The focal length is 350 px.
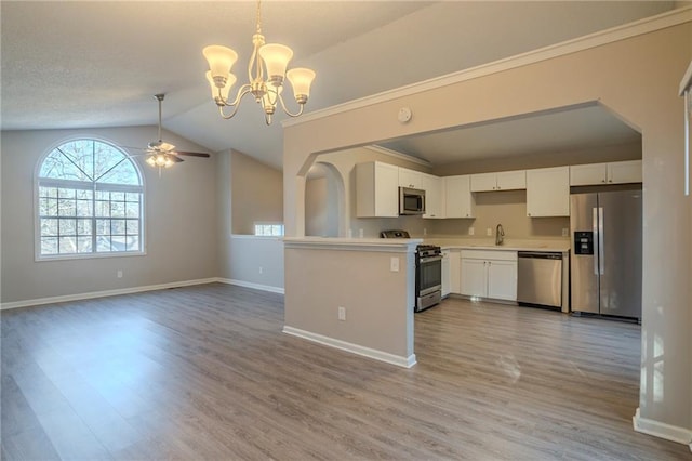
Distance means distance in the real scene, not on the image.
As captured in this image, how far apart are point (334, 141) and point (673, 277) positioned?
2.87 metres

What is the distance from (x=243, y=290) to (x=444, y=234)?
13.4ft

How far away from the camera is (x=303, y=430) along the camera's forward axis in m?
2.20

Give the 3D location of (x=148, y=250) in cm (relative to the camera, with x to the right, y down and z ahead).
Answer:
(-387, 39, 694)

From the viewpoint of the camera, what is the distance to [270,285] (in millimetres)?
6832

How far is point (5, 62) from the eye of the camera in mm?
2822

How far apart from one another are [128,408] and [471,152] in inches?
228

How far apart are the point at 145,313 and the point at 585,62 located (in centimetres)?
572

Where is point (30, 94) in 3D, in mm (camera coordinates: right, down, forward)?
(-3278, -1411, 3684)

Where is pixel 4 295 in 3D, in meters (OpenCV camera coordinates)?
(-5.16, 0.99, 5.36)

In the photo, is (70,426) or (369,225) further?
(369,225)

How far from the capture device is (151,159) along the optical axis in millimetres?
4938

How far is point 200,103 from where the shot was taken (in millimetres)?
5598

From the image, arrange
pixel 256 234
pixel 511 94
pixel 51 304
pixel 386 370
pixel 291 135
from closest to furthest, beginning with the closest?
pixel 511 94
pixel 386 370
pixel 291 135
pixel 51 304
pixel 256 234

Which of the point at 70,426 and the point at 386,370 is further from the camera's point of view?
the point at 386,370

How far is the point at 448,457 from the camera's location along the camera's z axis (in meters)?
1.93

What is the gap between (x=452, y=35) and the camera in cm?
322

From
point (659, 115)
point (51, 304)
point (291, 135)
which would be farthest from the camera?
point (51, 304)

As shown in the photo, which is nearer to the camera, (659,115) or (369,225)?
(659,115)

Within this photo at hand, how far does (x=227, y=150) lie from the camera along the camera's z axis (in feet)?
24.8

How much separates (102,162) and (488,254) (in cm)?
696

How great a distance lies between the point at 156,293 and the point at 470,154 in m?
6.22

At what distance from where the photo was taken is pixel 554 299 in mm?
5164
